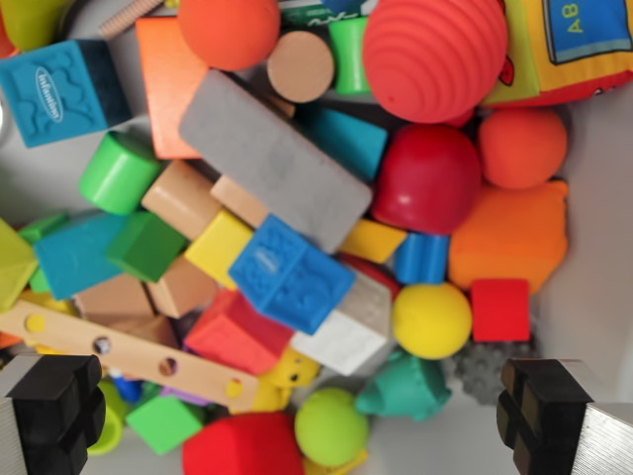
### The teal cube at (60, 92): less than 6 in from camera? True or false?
False.

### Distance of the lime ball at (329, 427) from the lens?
Estimated at 15.9 in.

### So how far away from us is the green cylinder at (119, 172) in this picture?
Around 13.4 in.

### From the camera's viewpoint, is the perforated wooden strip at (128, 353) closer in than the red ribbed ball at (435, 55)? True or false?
False.

